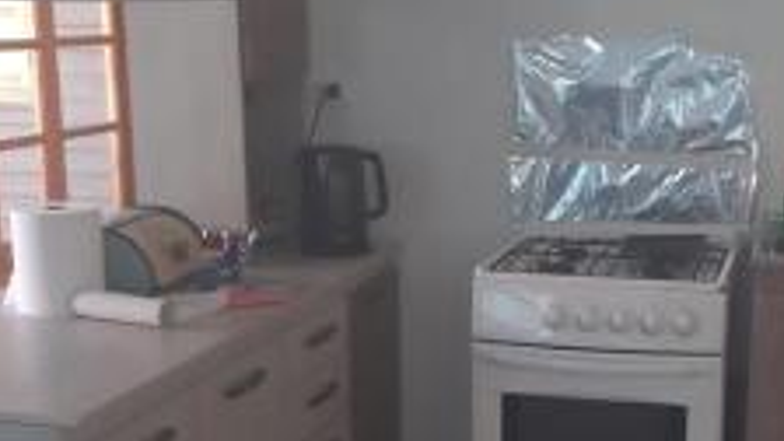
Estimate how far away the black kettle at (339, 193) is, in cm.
340.6
